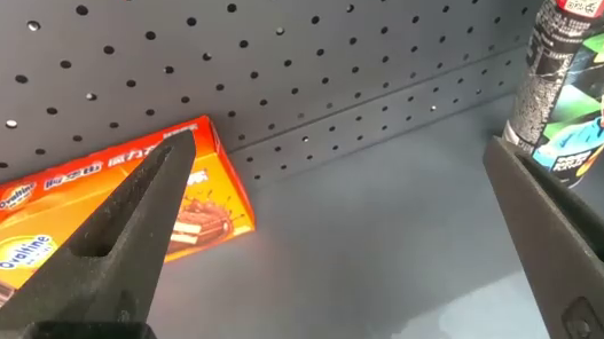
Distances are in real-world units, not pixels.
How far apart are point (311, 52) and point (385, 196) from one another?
134 mm

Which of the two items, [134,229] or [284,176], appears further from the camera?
[284,176]

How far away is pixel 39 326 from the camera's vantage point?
62 mm

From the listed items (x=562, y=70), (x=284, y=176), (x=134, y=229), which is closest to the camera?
(x=134, y=229)

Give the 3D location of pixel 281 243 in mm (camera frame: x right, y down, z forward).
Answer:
(-16, 59, 298)

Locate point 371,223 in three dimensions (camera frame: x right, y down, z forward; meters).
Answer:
(0.056, 0.043, 0.299)

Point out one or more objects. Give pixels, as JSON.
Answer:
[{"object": "orange box", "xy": [78, 218]}]

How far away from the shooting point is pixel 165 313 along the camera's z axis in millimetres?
275

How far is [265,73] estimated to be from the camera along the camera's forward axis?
0.833 feet

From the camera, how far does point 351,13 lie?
0.792ft

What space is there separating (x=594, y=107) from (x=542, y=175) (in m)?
0.18

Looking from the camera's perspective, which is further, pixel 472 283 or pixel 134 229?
pixel 472 283

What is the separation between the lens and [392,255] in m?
0.28

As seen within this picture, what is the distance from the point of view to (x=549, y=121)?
0.24 m

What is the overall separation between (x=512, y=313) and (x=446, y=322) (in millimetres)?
45

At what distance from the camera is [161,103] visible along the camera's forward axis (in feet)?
0.80

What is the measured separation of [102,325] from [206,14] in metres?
0.19

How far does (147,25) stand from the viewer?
206mm
